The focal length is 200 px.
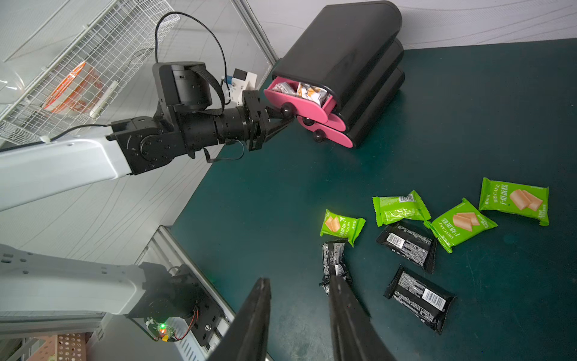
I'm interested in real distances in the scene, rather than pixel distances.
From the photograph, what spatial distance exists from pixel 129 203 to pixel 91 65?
37.1cm

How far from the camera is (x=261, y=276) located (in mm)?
447

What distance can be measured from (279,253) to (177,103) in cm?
33.4

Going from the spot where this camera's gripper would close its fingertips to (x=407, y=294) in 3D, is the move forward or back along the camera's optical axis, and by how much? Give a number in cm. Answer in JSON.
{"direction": "forward", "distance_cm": 21.6}

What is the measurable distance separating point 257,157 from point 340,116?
315 mm

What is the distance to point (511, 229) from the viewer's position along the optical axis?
30.2 cm

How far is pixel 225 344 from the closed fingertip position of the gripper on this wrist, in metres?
0.037

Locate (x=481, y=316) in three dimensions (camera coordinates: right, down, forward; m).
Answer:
(0.257, 0.179, 0.277)

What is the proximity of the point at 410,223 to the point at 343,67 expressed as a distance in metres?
0.286

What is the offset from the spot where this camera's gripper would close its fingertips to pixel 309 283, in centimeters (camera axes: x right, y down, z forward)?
(2.9, 14.4, 30.0)

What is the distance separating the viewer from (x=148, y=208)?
0.693 metres

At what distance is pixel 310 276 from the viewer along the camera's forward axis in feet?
1.313

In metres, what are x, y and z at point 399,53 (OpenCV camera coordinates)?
(0.221, -0.240, 0.422)

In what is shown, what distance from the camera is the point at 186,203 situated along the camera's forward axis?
0.772 meters

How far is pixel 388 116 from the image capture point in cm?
48.8

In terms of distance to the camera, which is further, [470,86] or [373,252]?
[470,86]

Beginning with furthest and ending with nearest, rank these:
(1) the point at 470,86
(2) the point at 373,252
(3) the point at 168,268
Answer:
(3) the point at 168,268 → (1) the point at 470,86 → (2) the point at 373,252

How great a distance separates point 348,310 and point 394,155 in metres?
0.421

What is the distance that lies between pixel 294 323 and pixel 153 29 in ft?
2.493

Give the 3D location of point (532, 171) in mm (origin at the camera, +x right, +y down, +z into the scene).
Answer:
(380, -8, 321)

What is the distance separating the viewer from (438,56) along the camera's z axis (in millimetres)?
507

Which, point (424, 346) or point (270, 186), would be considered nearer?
point (424, 346)

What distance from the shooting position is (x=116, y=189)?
0.616 m

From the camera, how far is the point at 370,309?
333mm

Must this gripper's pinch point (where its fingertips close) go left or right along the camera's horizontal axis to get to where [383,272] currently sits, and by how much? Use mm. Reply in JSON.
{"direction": "right", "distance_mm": 153}

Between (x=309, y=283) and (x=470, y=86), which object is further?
(x=470, y=86)

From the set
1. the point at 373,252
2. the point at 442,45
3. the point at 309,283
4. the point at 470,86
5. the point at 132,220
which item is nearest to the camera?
the point at 373,252
